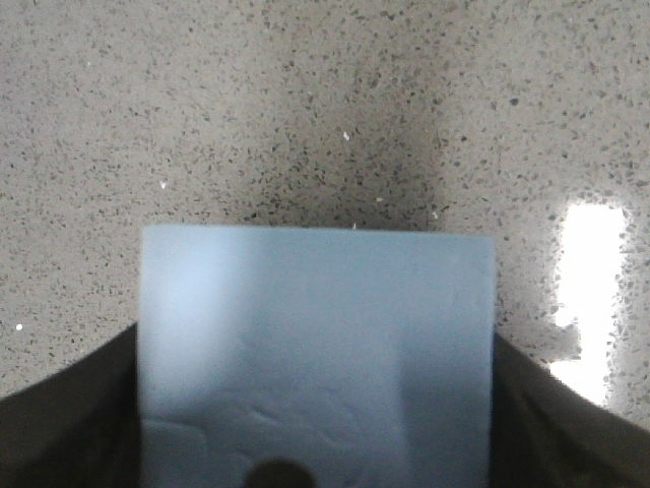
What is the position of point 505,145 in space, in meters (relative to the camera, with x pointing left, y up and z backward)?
(-0.070, 0.029, -0.195)

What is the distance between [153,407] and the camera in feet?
0.28

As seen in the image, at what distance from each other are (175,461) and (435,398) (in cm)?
4.5

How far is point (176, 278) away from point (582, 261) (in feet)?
0.51

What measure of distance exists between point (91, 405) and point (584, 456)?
0.222 ft

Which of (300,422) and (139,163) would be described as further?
(139,163)

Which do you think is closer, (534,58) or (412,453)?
(412,453)

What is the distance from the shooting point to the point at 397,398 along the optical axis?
83 millimetres

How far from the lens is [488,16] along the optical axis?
0.659ft

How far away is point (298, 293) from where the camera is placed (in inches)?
3.31

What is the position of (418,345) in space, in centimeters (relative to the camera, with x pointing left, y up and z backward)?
(-1.6, -2.1, -8.4)

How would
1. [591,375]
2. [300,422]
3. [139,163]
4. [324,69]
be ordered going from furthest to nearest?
[139,163] > [324,69] > [591,375] > [300,422]

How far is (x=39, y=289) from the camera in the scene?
0.839ft

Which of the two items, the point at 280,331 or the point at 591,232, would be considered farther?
the point at 591,232

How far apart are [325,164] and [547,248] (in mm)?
95

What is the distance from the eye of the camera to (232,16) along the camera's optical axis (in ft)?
0.77

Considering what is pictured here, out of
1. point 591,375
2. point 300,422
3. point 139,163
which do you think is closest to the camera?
point 300,422

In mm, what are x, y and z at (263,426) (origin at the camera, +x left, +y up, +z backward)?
(10, -34, -83)

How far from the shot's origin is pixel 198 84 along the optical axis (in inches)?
9.35

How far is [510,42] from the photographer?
0.20 metres

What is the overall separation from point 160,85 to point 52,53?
2.79 inches

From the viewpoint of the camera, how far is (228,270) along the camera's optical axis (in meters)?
0.09
